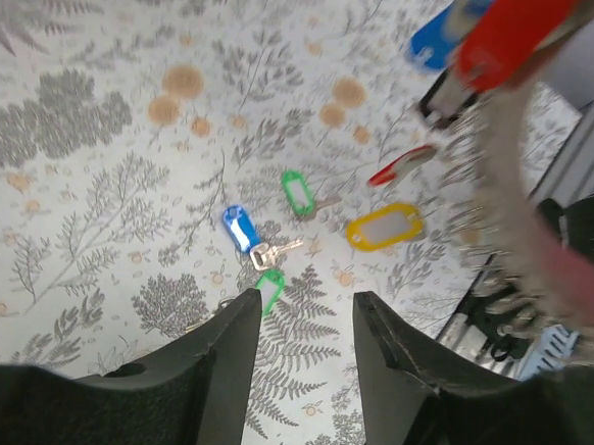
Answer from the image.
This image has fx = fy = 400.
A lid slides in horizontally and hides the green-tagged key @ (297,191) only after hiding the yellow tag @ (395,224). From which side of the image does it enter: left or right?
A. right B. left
A. right
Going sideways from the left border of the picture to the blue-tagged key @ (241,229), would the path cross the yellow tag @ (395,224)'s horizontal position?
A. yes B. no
B. no
